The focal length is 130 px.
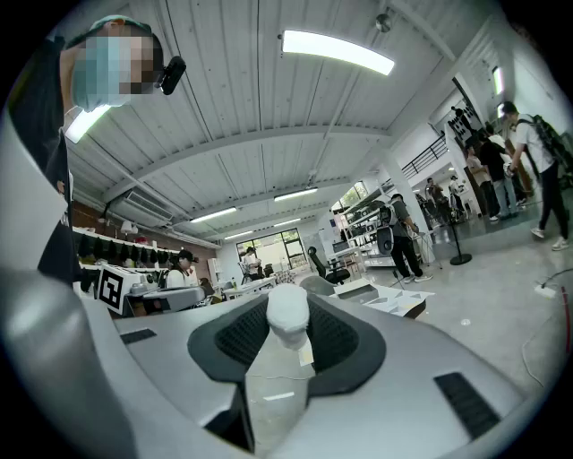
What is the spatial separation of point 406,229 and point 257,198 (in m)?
3.443

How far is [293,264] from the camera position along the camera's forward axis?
4876 millimetres

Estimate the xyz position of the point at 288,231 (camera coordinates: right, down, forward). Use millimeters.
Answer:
(27, 121, 5136)

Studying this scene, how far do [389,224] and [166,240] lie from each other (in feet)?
17.798

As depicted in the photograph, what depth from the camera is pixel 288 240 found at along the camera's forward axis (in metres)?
5.056

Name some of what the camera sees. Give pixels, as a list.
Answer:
- white cap (289, 314)

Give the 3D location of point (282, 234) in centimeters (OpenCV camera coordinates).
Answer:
(-21.0, 22.1, 508.1)

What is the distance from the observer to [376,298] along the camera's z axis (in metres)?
0.680

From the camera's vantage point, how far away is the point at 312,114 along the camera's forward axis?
1701 millimetres

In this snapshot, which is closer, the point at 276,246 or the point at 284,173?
the point at 284,173

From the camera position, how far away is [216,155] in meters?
1.970

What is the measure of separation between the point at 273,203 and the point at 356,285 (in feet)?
12.502

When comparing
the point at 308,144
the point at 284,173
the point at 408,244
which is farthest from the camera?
the point at 284,173

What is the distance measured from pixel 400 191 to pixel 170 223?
5879 mm

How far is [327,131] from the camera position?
1.858 metres

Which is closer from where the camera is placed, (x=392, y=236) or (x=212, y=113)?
(x=212, y=113)

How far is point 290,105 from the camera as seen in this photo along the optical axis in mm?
1491

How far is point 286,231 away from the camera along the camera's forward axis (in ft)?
16.811
